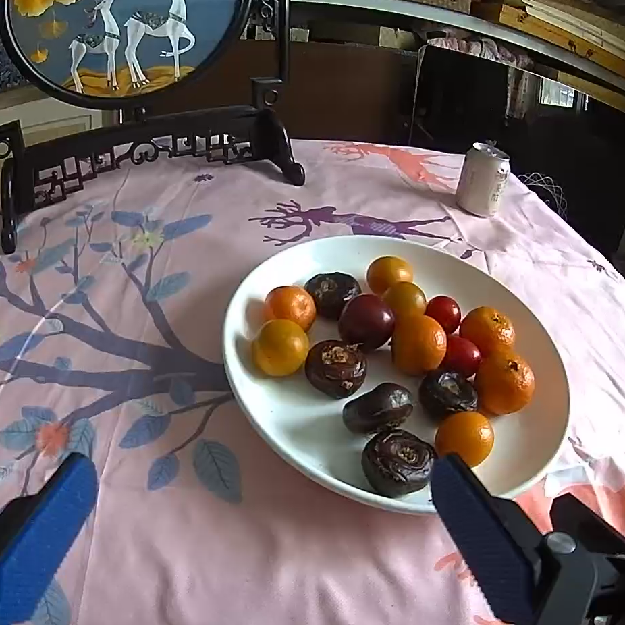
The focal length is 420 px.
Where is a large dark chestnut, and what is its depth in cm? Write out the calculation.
Location: (335, 363)
Edges: (306, 360), (365, 377)
Size in the image = √((365 - 306)² + (377 - 360)²) = 61 px
Physical size ≈ 4.0 cm
Depth = focal length × physical size / size in the image = 420 × 4.0 / 61 = 27.5 cm
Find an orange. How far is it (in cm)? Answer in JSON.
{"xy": [466, 433], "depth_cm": 21.0}
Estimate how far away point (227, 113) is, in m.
0.490
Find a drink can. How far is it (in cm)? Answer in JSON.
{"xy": [484, 174], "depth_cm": 45.0}
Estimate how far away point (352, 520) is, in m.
0.213
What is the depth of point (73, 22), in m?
0.329
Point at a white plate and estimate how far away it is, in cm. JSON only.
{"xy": [301, 424], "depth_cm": 24.8}
